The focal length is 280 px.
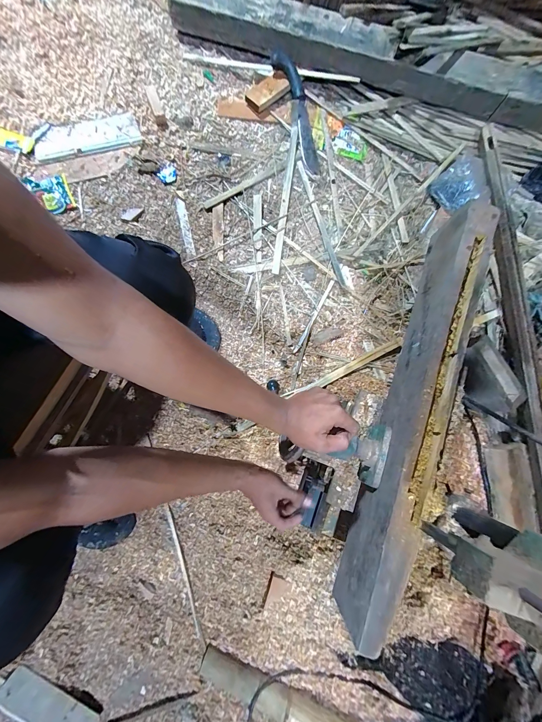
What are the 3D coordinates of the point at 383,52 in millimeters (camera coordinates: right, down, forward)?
(309, -851, 783)

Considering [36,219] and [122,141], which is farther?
[122,141]

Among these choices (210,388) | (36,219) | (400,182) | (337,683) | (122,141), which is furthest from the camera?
(400,182)

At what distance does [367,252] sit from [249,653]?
3.306 ft

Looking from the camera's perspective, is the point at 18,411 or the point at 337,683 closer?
the point at 18,411

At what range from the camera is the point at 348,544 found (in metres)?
0.49

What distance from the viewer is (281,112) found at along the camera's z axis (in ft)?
2.86

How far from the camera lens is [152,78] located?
0.83m

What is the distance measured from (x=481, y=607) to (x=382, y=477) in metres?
0.52

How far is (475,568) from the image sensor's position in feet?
0.86

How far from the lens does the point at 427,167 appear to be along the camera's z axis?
879 mm

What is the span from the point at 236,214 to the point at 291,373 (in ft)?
1.59

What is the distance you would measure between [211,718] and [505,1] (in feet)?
7.47

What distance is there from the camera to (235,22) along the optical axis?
32.01 inches

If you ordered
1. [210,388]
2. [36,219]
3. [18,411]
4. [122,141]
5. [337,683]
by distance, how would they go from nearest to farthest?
[36,219]
[210,388]
[18,411]
[337,683]
[122,141]

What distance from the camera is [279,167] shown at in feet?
2.76

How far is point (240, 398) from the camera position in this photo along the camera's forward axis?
12.90 inches

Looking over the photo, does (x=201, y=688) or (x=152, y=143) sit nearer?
(x=201, y=688)

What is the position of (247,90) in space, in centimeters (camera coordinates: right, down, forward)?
(-7.2, -82.0, 86.1)

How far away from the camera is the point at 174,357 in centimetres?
26.5

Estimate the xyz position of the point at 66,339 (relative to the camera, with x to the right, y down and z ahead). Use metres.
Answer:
(-0.157, -0.017, 0.218)

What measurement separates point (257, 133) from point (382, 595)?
1140 millimetres

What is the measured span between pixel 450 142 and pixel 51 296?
3.845 ft
